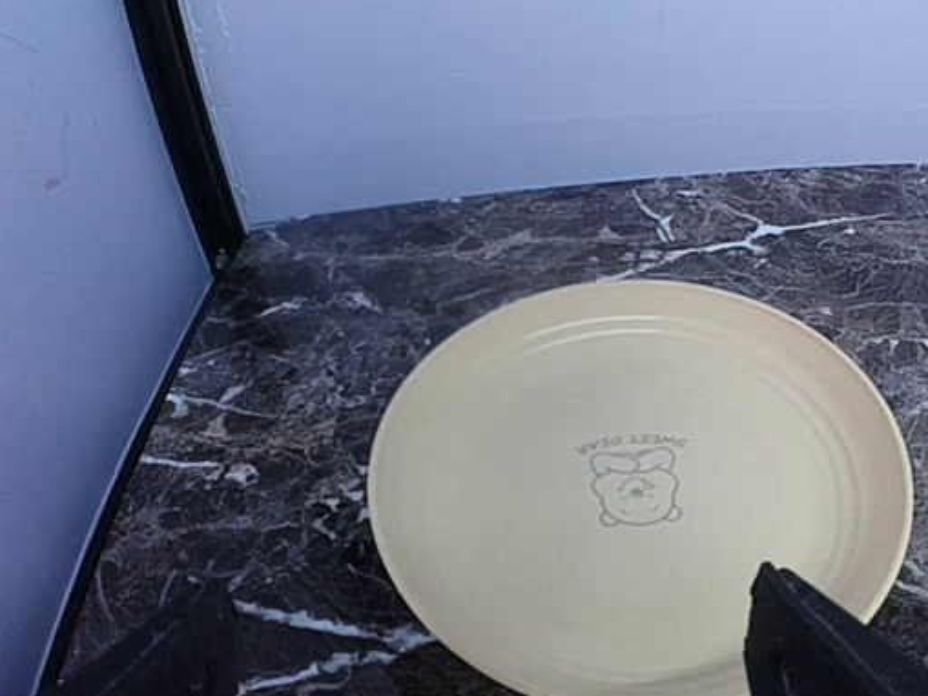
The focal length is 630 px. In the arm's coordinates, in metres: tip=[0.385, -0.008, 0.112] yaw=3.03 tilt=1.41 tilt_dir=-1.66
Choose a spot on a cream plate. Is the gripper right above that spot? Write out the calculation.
Cream plate: at (593, 467)
Spot straight below the gripper: below the image
Error right in the image ≈ 0.030 m
Error up in the image ≈ 0.110 m
Image right, in the arm's axes = (cos(yaw), sin(yaw)) = (cos(3.03), sin(3.03)) = (-0.994, 0.111)
Image up, in the arm's axes = (-sin(yaw), cos(yaw)) = (-0.111, -0.994)
Move = error right * image right + error up * image up = 0.030 * (-0.994, 0.111) + 0.110 * (-0.111, -0.994) = (-0.042, -0.106) m
Target = tip + move = (0.385, -0.008) + (-0.042, -0.106) = (0.343, -0.114) m
Distance to move = sqrt((-0.042)^2 + (-0.106)^2) = 0.114 m
Lined up (within 0.02 m)? 0.114 >= 0.02, so no
